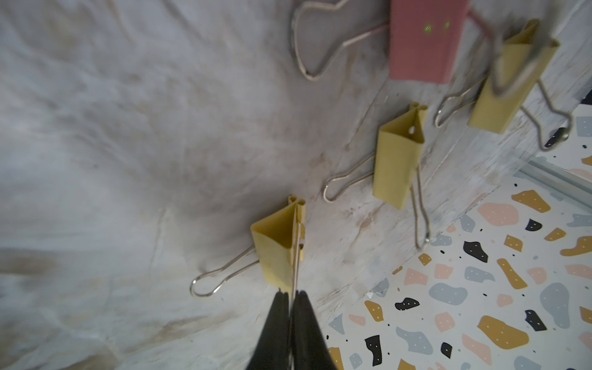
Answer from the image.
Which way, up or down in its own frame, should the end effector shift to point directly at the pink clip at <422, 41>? Up.
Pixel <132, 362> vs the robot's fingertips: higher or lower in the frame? Lower.
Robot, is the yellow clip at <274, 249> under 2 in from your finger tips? Yes.
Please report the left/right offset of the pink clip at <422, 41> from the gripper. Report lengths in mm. Right 41 mm.
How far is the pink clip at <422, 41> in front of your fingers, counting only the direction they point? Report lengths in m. About 0.015 m.
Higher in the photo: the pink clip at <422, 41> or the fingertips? The pink clip at <422, 41>.
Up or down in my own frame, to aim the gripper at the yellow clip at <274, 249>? Up.
